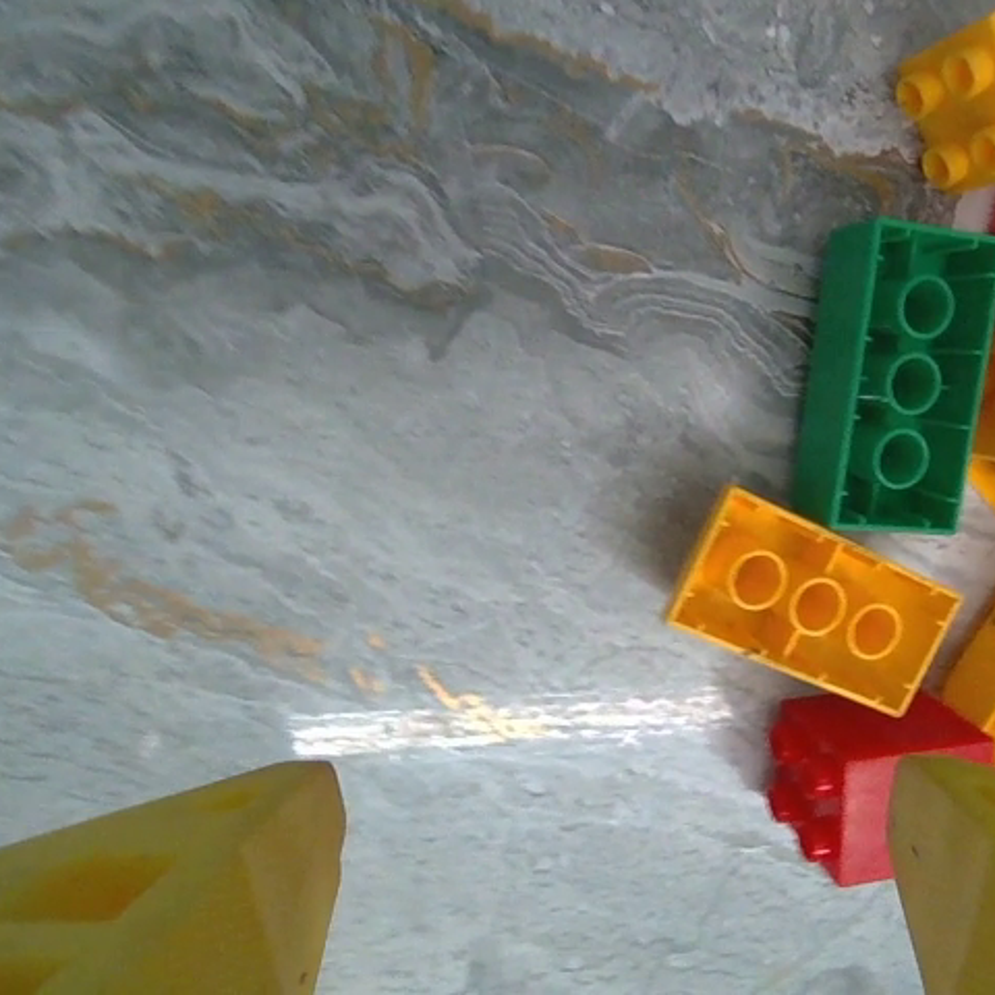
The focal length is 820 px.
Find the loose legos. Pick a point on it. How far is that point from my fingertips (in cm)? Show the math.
Where the fingertips would meet: at (612, 804), depth ≈ 9.3 cm
Loose legos: at (902, 384), depth ≈ 17.8 cm
Forward = object depth − fingertip depth = 17.8 − 9.3 = 8.5 cm
Right of the fingertips ≈ 6.5 cm
Down from the fingertips ≈ -6.0 cm
Straight-line distance = √(forward² + right² + down²) = √(8.5² + 6.5² + (-6.0)²) = 12.3 cm
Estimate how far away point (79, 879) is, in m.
0.070
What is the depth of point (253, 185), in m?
0.155
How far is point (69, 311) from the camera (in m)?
0.151
